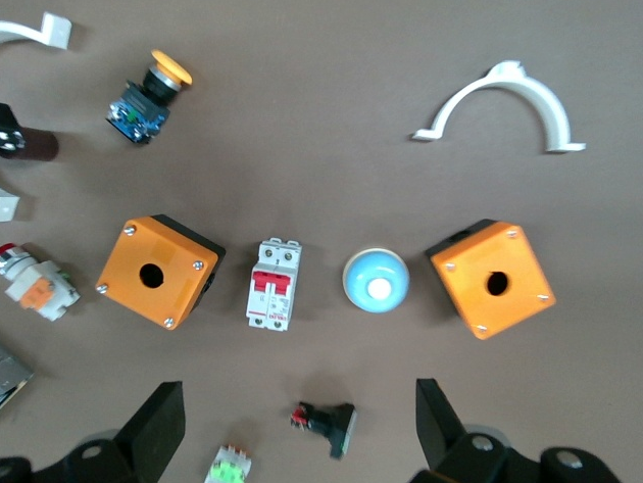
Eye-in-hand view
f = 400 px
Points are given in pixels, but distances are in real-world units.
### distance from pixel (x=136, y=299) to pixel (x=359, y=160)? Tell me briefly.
Close to 23.7 cm.

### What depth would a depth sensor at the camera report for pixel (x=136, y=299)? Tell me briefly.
33.9 cm, roughly.

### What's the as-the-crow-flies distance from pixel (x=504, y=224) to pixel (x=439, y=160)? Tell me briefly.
About 8.6 cm apart.

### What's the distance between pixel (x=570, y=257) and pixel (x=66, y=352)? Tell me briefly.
Around 52.9 cm.

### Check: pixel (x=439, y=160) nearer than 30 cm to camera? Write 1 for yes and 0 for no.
0

